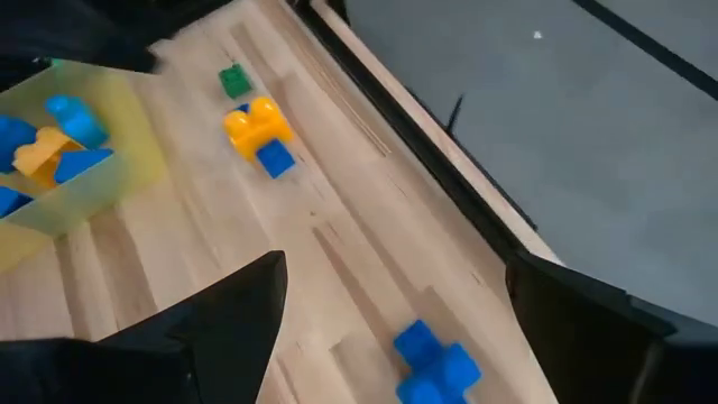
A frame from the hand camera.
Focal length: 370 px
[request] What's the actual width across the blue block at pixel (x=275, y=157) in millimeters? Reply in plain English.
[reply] About 31 mm.
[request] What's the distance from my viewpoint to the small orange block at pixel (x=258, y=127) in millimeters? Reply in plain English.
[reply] Its depth is about 403 mm.
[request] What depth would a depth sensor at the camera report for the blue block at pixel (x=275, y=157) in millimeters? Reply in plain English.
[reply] Approximately 410 mm.
